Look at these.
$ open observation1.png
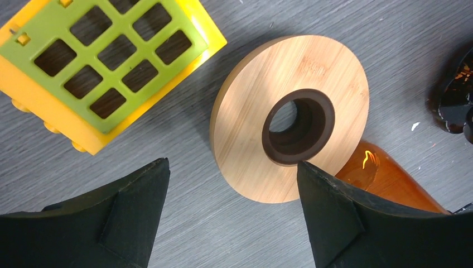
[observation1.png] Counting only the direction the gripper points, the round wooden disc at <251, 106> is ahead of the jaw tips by 0.9 inches.
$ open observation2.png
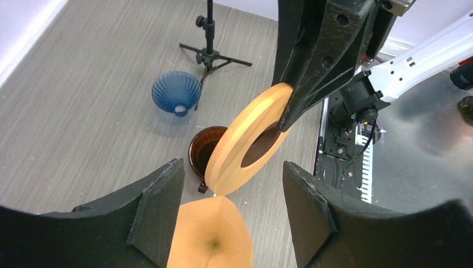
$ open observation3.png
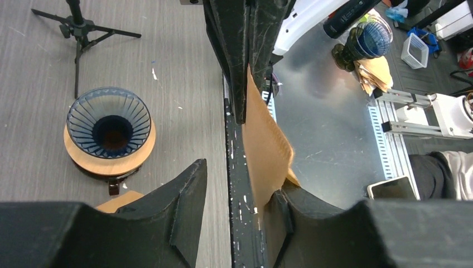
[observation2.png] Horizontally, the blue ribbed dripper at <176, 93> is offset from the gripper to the left.
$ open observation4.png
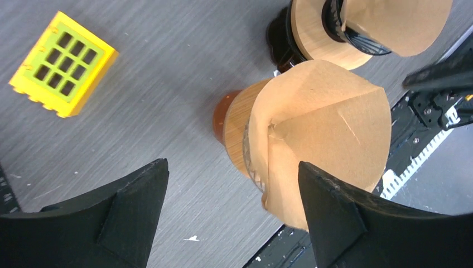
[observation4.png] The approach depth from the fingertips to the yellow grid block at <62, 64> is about 5.9 inches.
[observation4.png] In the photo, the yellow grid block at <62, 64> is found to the left of the gripper.
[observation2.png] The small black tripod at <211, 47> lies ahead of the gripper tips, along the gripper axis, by 15.1 inches.
